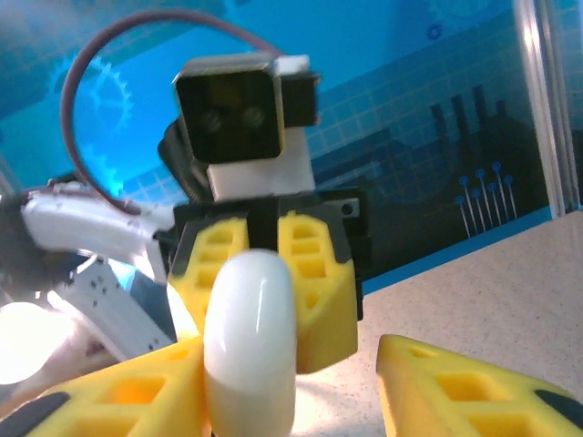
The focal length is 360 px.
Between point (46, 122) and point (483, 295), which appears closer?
point (483, 295)

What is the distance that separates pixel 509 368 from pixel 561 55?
57.6 cm

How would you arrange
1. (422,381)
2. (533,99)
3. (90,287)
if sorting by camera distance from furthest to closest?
(533,99)
(90,287)
(422,381)

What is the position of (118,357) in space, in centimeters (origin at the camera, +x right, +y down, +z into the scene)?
(-21.6, 16.8, 43.8)

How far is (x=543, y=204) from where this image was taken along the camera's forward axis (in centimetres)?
78.2

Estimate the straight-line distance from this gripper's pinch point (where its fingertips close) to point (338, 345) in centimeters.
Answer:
2.3

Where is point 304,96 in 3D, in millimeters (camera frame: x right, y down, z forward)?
(5, -55, 155)

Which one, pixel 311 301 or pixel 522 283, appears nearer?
pixel 311 301

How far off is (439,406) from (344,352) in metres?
0.058

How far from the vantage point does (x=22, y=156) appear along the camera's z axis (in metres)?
0.682

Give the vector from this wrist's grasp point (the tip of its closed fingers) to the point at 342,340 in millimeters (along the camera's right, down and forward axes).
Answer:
(14, 3, 20)

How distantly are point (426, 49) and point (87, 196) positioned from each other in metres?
0.631

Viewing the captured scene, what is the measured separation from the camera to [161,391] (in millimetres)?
64

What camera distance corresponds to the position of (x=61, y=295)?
398 millimetres

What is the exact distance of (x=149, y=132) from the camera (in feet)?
2.240

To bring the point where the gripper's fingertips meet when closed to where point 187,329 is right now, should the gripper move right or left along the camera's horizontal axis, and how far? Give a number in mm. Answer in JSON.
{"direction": "left", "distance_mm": 34}

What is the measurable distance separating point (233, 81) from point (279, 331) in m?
0.101

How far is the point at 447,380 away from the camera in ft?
0.228

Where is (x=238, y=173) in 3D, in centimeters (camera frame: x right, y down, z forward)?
(-2.7, -2.4, 17.9)

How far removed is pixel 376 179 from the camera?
739 mm

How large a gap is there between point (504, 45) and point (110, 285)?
793 mm

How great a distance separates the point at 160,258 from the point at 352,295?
231mm

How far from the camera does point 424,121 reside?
709mm

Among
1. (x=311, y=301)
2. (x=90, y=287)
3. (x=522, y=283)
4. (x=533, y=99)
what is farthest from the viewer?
(x=533, y=99)

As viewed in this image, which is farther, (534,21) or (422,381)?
(534,21)

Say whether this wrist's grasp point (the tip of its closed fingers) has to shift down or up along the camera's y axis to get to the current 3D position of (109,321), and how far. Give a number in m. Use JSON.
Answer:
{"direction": "down", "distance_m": 0.086}

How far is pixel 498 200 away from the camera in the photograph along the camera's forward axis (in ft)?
2.532
